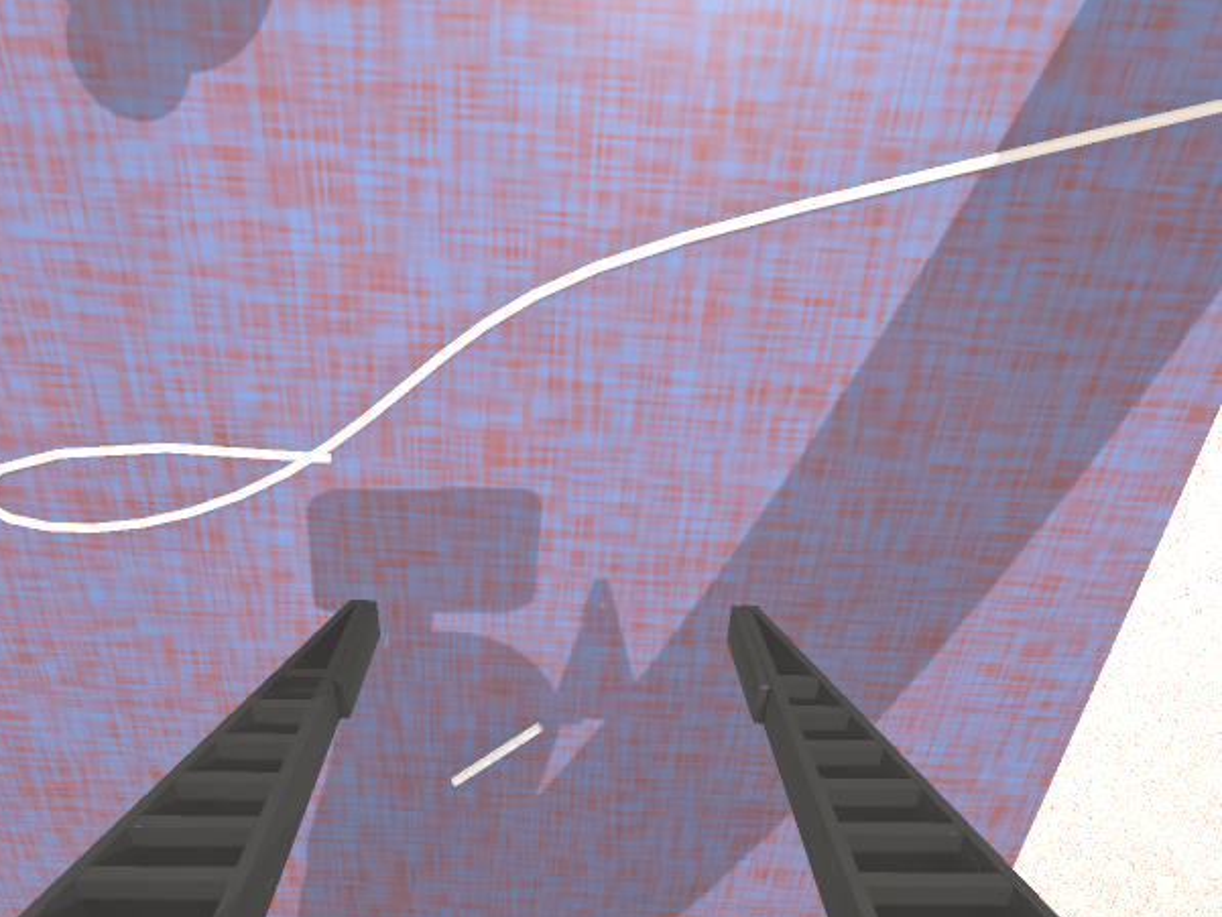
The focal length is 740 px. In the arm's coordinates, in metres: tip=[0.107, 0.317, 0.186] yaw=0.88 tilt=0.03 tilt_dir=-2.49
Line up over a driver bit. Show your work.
Driver bit: at (497, 753)
Where the gripper would land: (568, 415)
Gap right in the image ~ -0.026 m
Gap up in the image ~ -0.142 m
Image right, in the arm's axes = (cos(yaw), sin(yaw)) = (cos(0.88), sin(0.88)) = (0.637, 0.771)
Image up, in the arm's axes = (-sin(yaw), cos(yaw)) = (-0.771, 0.637)
Move = gap right * image right + gap up * image up = -0.026 * (0.637, 0.771) + (-0.142) * (-0.771, 0.637) = (0.093, -0.110) m
Target = tip + move = (0.107, 0.317) + (0.093, -0.110) = (0.200, 0.207) m
Distance to move = sqrt(0.093**2 + (-0.110)**2) = 0.144 m
Lined up already (within 0.02 m)? 0.144 >= 0.02, so no
